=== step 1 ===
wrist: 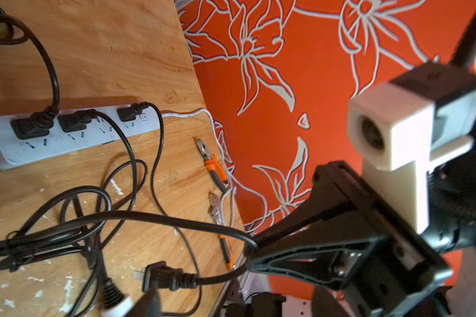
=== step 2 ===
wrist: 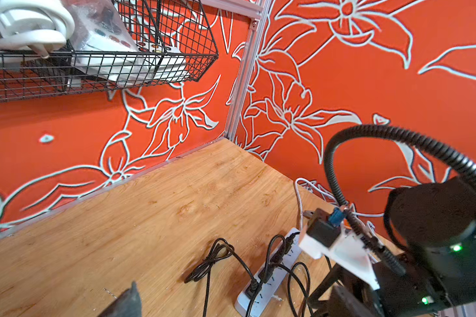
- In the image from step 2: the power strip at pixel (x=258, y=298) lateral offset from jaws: 4.5 cm to the right.
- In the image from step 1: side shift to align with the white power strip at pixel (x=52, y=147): 19.4 cm to the left.
